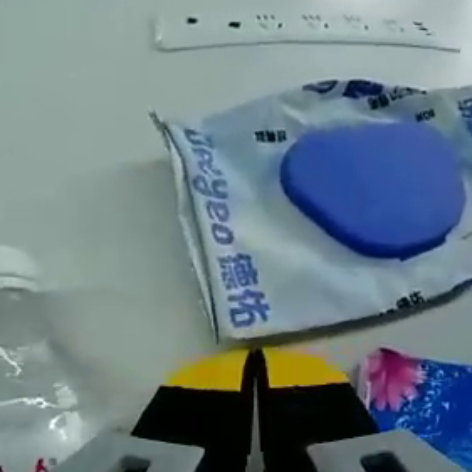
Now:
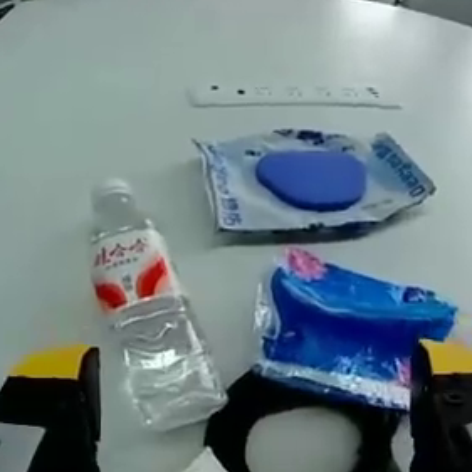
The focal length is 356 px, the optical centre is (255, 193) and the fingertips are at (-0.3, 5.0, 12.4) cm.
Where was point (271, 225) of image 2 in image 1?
[325, 314]
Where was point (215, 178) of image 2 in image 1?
[205, 210]
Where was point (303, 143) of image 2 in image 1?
[354, 108]
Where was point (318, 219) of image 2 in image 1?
[407, 283]
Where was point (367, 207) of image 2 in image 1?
[469, 237]
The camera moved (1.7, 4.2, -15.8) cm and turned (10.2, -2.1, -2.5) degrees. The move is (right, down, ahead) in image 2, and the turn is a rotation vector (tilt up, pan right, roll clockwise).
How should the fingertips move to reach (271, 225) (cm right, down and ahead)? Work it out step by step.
Match in image 1: (325, 314)
Lens distortion: small
With the camera's turn undone = (325, 314) rotated by (-10.2, 2.1, 2.5) degrees = (338, 395)
Shift in y = 395 - 225 = 170 px
Pixels from centre = 395 - 193 = 202 px
Depth = (focal length * move down - pixels from centre * move ahead) / shift = (356 * 4.2 - 202 * (-15.8)) / 170 = (1495.2 - (-3191.6)) / 170 = 4686.8 / 170 = 27.6 cm
Right of the camera = (x - centre x) * depth / focal length = (271 - 255) * 27.6 / 356 = 1.2 cm
Down from the camera = (y - centre y) * depth / focal length = (225 - 193) * 27.6 / 356 = 2.5 cm
Offset = (right, down, depth) - fingertips = (1.2, 2.5, 27.6) - (-0.3, 5.0, 12.4) = (1.5, -2.5, 15.2) cm
Between the fingers? no
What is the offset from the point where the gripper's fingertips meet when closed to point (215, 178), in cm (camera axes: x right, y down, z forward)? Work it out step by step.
Match in image 1: (205, 210)
Lens distortion: small
With the camera's turn undone = (205, 210) rotated by (-10.2, 2.1, 2.5) degrees = (215, 273)
Shift in y = 273 - 178 = 95 px
Pixels from centre = 273 - 193 = 80 px
Depth = (focal length * move down - pixels from centre * move ahead) / shift = (356 * 4.2 - 80 * (-15.8)) / 95 = (1495.2 - (-1264)) / 95 = 2759.2 / 95 = 29.0 cm
Right of the camera = (x - centre x) * depth / focal length = (215 - 255) * 29.0 / 356 = -3.3 cm
Down from the camera = (y - centre y) * depth / focal length = (178 - 193) * 29.0 / 356 = -1.2 cm
Offset = (right, down, depth) - fingertips = (-3.3, -1.2, 29.0) - (-0.3, 5.0, 12.4) = (-3.0, -6.2, 16.6) cm
Between the fingers? no
